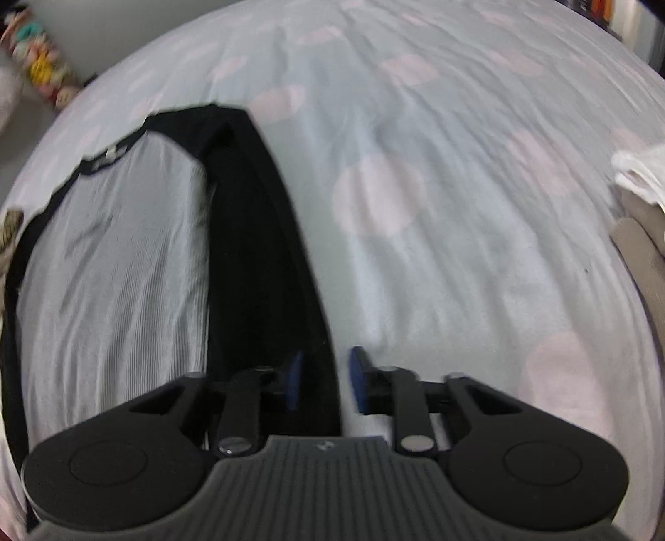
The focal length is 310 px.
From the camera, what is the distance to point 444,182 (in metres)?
0.202

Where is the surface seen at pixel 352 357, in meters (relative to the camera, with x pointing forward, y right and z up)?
(0.128, 0.011, -0.031)

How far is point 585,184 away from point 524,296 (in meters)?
0.128

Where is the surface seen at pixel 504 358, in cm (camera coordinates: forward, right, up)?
(14.7, 9.8, -4.1)

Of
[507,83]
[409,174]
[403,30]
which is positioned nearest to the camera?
[409,174]

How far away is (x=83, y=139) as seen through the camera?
424mm

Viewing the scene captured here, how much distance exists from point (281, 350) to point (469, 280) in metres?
0.115

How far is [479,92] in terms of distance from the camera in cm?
23.8

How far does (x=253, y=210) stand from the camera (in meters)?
0.218

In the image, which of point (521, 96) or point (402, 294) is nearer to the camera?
point (402, 294)

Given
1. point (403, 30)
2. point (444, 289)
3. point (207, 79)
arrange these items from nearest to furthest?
point (444, 289)
point (403, 30)
point (207, 79)

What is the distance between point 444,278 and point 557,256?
3.28 inches

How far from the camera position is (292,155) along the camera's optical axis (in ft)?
0.803

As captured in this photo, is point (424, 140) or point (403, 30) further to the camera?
point (403, 30)

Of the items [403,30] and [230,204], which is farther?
[403,30]

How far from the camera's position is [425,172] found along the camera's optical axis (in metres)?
0.209

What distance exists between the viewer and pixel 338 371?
0.507ft

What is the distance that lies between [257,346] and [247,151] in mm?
172

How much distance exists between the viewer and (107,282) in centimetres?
23.4

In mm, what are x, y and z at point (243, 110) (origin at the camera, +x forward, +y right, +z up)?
(284, -86, 180)

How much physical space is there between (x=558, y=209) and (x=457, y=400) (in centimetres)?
18.5

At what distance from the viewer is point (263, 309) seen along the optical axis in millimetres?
187

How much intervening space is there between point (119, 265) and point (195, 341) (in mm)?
125
